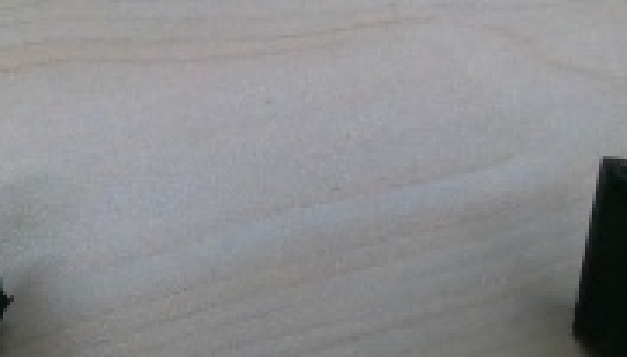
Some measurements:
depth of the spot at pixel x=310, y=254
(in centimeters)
11.1 centimeters
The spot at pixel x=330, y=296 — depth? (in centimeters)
10.9 centimeters
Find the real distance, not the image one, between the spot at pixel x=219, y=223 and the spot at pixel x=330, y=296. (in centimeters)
1.9 centimeters
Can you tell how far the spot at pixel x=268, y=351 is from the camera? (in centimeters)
10.4 centimeters
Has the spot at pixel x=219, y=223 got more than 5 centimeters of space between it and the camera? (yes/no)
yes
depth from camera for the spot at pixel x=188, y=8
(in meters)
0.128 meters
